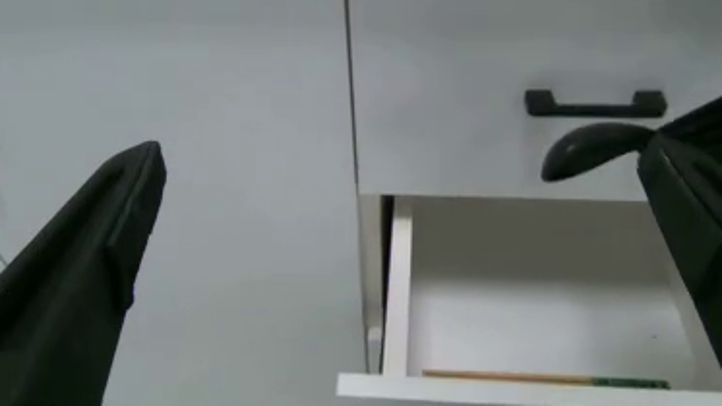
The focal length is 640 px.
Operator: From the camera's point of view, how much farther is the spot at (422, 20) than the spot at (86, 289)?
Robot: 0.366 m.
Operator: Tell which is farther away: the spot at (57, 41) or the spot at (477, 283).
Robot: The spot at (477, 283).
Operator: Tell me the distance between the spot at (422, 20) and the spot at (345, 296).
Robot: 0.320 m.
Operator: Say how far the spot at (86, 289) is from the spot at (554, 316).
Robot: 0.652 m.
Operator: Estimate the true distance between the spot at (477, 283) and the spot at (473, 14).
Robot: 0.352 m.
